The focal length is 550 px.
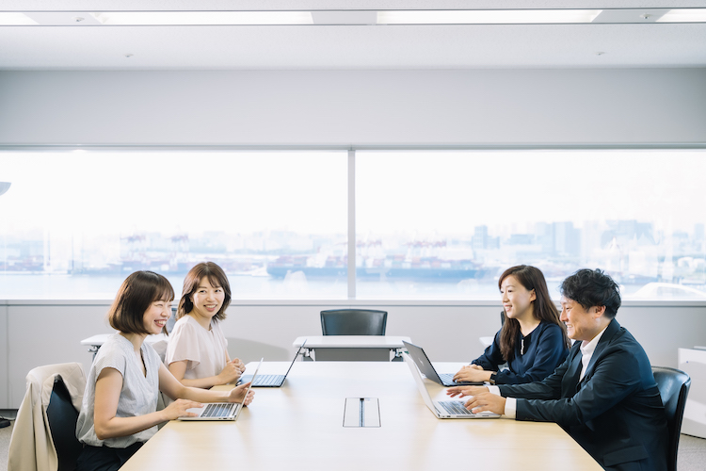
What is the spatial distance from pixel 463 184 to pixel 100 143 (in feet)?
11.2

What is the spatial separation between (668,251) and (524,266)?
10.1 feet

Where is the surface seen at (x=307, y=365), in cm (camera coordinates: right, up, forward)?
(-26, -75, 319)

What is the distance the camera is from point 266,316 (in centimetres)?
513

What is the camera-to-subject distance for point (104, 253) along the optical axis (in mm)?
5262

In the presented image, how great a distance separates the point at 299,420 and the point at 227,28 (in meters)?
3.08

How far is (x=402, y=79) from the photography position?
5.11m

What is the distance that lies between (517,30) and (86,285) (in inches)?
173

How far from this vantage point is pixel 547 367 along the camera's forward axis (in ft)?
8.82

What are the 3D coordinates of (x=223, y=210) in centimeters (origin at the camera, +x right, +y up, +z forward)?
(-124, 24, 529)

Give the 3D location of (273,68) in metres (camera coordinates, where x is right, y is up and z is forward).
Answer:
(-0.73, 1.54, 5.09)

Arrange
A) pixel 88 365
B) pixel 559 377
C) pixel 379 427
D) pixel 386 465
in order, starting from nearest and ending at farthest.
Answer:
1. pixel 386 465
2. pixel 379 427
3. pixel 559 377
4. pixel 88 365

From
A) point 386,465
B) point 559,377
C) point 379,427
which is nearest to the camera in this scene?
point 386,465

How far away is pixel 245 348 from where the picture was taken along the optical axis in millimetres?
5105

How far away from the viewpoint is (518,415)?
217 centimetres

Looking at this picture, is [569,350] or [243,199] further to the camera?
[243,199]

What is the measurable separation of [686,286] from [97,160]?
5.67 m

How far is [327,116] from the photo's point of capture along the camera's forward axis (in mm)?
5129

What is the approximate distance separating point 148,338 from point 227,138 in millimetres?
2034

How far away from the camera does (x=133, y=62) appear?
4.92m

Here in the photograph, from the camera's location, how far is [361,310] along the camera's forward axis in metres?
4.45

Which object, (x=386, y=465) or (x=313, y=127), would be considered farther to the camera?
(x=313, y=127)
